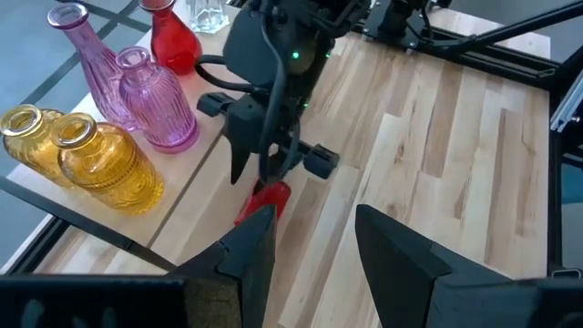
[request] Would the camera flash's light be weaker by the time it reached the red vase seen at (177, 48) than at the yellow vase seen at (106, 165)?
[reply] Yes.
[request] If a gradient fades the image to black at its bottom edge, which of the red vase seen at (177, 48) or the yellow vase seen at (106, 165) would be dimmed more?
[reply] The yellow vase.
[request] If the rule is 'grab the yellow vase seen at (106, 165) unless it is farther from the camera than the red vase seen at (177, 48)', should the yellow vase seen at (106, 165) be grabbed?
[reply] Yes.
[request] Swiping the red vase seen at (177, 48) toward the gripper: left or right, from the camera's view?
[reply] Right.
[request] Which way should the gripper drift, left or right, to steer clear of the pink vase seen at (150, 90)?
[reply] Right.
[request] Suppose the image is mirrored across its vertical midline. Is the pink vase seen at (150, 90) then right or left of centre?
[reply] Right.
